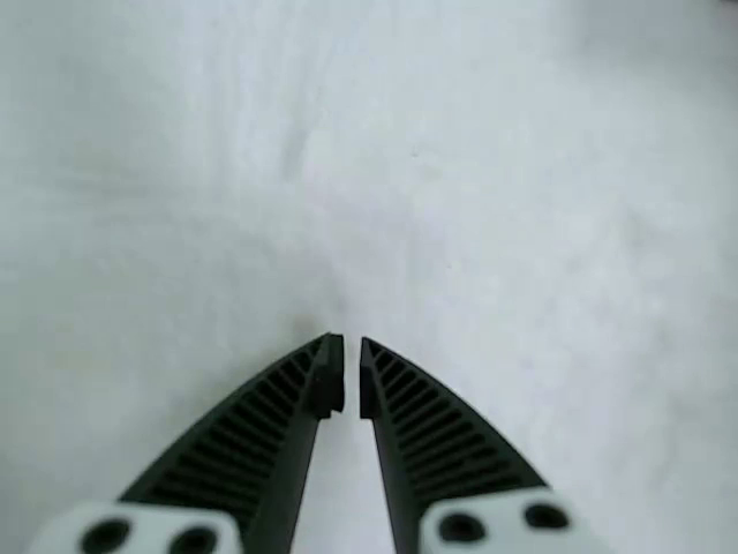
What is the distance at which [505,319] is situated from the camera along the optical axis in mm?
137

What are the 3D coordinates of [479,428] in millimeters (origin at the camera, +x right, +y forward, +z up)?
(20, 96, -28)

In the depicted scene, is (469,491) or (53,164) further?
(53,164)

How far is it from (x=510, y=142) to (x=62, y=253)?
124mm

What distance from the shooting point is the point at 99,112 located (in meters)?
0.143

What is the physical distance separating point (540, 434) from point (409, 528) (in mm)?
68

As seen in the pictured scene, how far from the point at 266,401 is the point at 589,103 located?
110 millimetres

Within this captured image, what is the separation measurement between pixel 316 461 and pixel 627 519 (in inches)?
3.22

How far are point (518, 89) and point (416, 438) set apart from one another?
0.094 meters

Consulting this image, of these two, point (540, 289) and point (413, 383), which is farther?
point (540, 289)

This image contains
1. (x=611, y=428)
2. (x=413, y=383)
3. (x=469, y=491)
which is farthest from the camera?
(x=611, y=428)

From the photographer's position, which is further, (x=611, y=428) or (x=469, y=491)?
(x=611, y=428)

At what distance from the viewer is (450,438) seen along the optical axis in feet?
0.312

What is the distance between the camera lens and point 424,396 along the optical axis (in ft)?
0.350

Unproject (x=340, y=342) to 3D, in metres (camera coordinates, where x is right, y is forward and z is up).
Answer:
(-0.007, 0.131, -0.017)

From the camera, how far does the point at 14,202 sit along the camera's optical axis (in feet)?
0.471

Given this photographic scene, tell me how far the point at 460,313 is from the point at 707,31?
0.321 feet

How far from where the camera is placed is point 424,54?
0.139 meters

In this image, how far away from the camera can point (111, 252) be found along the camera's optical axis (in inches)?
5.60

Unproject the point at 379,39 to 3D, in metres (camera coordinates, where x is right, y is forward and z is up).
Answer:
(0.003, 0.140, 0.063)

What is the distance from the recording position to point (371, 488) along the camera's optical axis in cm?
13.8

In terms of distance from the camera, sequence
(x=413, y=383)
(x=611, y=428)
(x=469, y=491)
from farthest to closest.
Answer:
(x=611, y=428) > (x=413, y=383) > (x=469, y=491)

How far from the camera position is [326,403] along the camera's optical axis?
121mm
